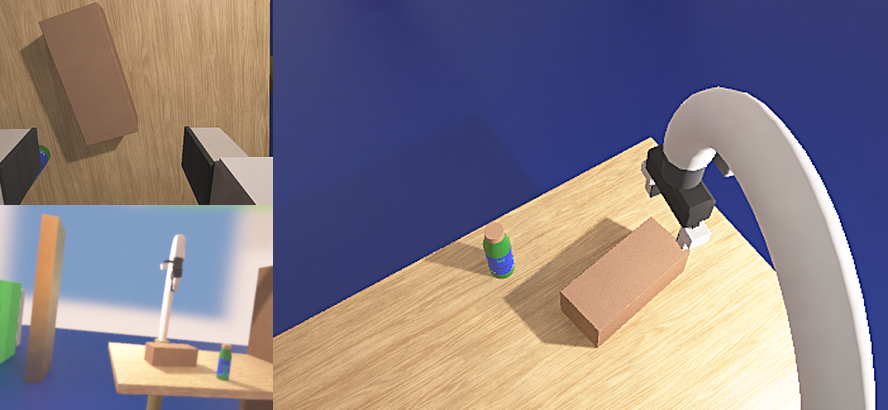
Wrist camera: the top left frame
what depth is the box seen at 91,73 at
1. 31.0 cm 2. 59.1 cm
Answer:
1
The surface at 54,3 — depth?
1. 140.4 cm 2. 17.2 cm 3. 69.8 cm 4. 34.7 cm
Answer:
4
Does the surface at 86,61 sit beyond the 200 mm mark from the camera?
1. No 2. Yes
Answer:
2
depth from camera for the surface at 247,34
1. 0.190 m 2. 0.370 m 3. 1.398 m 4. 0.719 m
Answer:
2
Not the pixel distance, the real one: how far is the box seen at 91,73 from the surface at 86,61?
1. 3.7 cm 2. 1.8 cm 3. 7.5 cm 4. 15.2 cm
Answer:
2
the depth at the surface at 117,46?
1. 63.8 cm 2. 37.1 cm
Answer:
2
